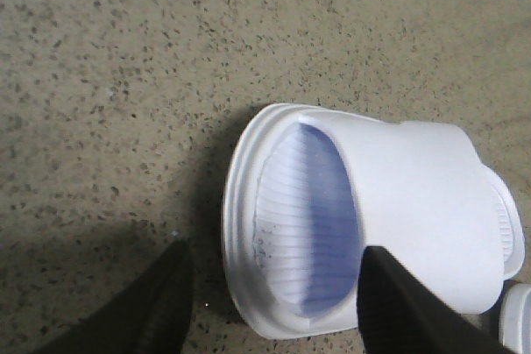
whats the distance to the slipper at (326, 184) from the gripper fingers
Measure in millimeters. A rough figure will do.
68 millimeters

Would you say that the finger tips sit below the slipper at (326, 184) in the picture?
yes

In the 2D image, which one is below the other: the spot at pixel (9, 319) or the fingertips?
the spot at pixel (9, 319)

